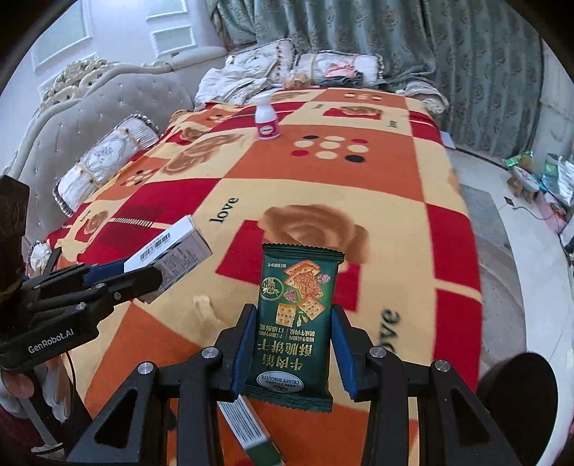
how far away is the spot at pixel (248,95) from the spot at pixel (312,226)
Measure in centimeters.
Straight line: 150.6 cm.
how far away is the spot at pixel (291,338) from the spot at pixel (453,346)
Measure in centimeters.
Straight line: 16.4 cm.
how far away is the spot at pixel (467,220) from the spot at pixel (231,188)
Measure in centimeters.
Straight line: 37.2 cm.
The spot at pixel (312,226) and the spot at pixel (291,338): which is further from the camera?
The more distant is the spot at pixel (312,226).
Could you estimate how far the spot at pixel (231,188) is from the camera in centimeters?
Depth: 34.6 cm.
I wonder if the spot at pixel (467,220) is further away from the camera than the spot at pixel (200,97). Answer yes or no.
no
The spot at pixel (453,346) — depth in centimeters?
Maybe 15.0 cm.
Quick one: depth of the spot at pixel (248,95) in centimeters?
The depth is 125.4 cm.
